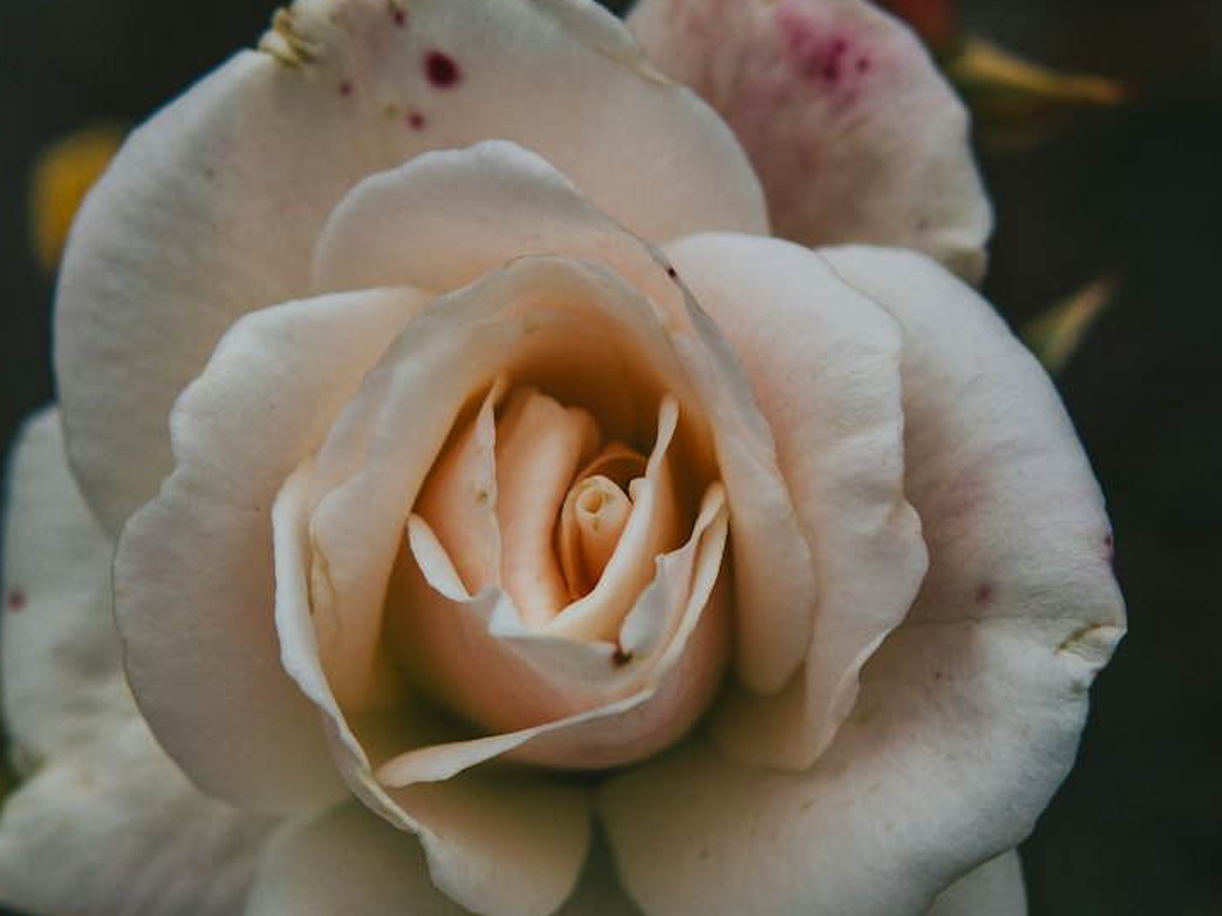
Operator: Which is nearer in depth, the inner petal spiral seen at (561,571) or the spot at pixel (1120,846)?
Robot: The inner petal spiral seen at (561,571)
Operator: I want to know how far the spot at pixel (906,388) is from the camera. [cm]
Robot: 19.3 cm
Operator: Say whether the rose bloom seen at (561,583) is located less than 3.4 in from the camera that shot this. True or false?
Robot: False
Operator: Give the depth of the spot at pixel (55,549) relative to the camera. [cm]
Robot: 21.6 cm
